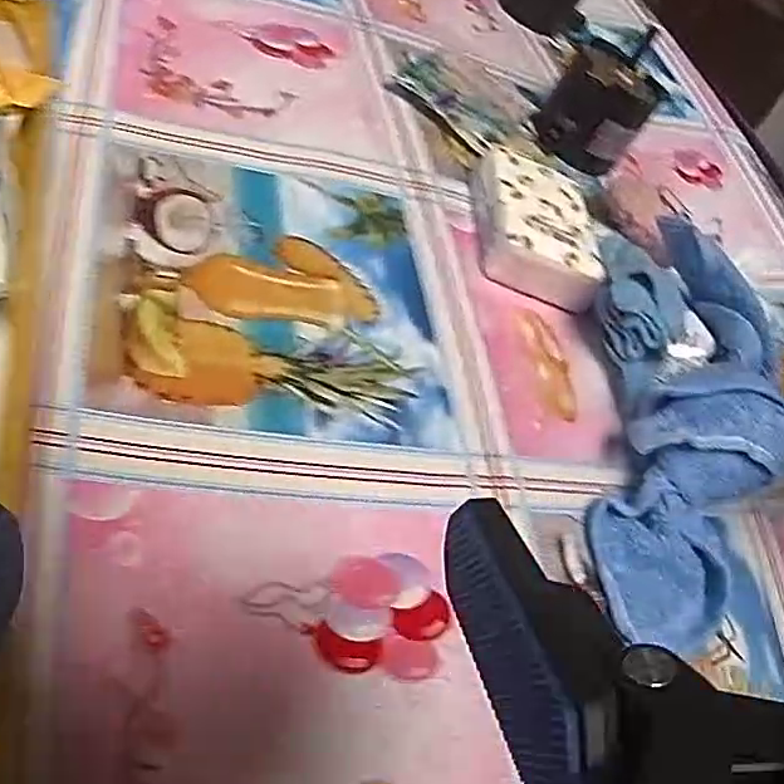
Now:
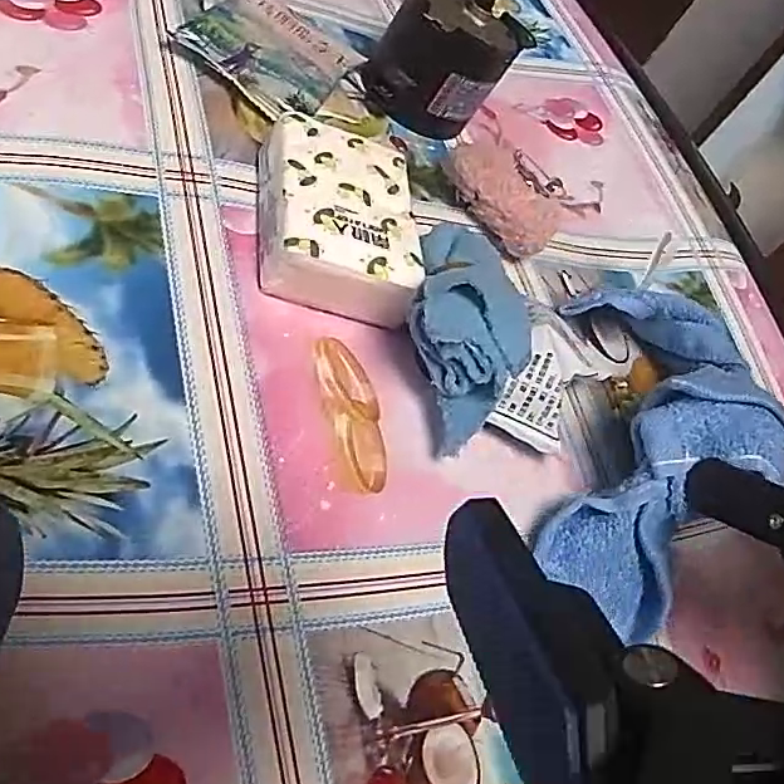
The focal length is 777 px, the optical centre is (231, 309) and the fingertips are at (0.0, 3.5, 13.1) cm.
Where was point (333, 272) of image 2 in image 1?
[541, 261]
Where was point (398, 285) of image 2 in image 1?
[587, 276]
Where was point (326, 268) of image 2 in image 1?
[535, 258]
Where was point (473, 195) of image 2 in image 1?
[626, 217]
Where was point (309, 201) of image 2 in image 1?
[519, 209]
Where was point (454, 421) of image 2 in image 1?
[630, 376]
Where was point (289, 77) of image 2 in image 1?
[485, 118]
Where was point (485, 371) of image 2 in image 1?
[656, 338]
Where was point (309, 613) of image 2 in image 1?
[532, 499]
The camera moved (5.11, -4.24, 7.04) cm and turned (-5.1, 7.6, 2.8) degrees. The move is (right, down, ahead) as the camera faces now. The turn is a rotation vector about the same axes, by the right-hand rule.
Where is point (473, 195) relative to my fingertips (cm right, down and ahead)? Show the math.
Same point in image 1: (626, 217)
Lens distortion: too large to triangulate
Depth ≈ 31.2 cm
Right of the camera ≈ 10.1 cm
Down from the camera ≈ -4.8 cm
From the fingertips = (right, down, depth) − fingertips = (10.1, -4.8, 31.2) − (0.0, 3.5, 13.1) = (10.1, -8.3, 18.1) cm
Would the fingertips close on that exact spot? no
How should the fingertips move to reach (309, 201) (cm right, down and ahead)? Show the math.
Same point in image 1: (519, 209)
Lens distortion: too large to triangulate
Depth ≈ 25.3 cm
Right of the camera = (x − centre x) × depth / focal length = (309 − 231) × 25.3 / 777 = 2.5 cm
Down from the camera = (y − centre y) × depth / focal length = (201 − 309) × 25.3 / 777 = -3.5 cm
From the fingertips = (right, down, depth) − fingertips = (2.5, -3.5, 25.3) − (0.0, 3.5, 13.1) = (2.5, -7.0, 12.2) cm
Would the fingertips close on that exact spot? no
